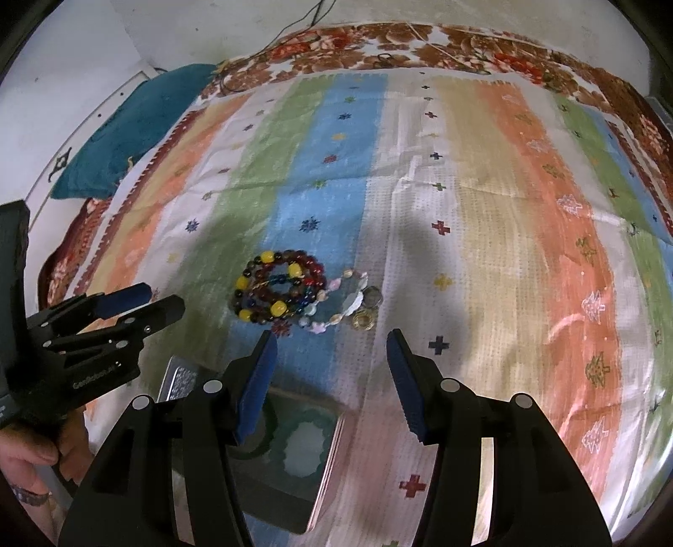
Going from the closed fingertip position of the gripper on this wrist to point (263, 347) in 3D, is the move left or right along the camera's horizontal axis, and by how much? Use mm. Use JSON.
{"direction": "left", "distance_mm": 32}

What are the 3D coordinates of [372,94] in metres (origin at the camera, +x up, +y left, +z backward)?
(0.338, -0.067, -0.394)

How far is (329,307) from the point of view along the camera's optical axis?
23.3 centimetres

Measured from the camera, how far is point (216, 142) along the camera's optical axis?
0.43 m

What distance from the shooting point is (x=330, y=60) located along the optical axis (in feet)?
1.72

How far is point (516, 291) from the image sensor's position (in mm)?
197

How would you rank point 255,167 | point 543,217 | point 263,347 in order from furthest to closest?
1. point 255,167
2. point 543,217
3. point 263,347

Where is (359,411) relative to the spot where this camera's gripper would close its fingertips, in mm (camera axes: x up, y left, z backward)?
(-72, -17, -56)

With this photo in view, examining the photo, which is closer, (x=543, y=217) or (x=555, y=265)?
(x=555, y=265)

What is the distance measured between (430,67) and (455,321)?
1.927 feet

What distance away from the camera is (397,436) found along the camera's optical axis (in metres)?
0.17

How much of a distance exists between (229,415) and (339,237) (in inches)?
8.48

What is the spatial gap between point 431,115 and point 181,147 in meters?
0.54

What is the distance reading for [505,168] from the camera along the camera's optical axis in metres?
0.26

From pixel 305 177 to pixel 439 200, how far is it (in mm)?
171

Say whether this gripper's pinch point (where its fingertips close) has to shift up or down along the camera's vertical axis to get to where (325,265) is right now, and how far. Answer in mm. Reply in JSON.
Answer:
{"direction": "up", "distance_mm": 46}

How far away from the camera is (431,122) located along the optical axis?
322 millimetres

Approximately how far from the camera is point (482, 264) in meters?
0.21

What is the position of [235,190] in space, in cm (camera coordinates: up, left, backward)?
(12.4, 14.6, -34.3)

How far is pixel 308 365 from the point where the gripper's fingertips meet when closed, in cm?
9.6

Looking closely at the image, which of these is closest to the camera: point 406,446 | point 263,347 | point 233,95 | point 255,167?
point 263,347

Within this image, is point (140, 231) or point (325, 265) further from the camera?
point (140, 231)

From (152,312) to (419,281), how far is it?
20.9 cm

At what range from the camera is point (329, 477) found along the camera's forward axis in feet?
0.52

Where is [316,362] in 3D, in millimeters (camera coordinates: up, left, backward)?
(-75, 17, -213)

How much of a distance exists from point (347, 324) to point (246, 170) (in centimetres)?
28.8

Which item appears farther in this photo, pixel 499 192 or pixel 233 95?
pixel 233 95
